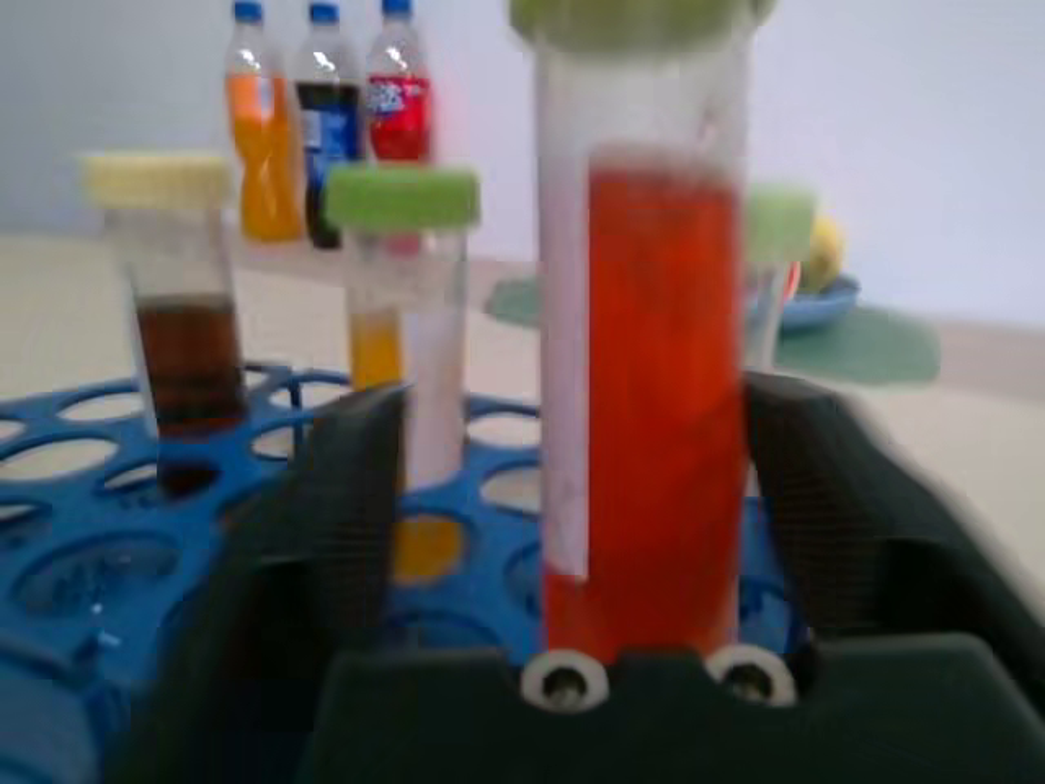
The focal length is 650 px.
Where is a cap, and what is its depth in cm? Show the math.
Location: (382, 200)
Edges: (325, 199), (479, 199)
Apparent span = 479 - 325 = 154 px
Physical span: about 3.2 cm
Depth = focal length * physical span / apparent span = 650 * 3.2 / 154 = 13.5 cm
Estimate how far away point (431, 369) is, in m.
0.15
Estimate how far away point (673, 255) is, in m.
0.08
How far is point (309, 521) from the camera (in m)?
0.07
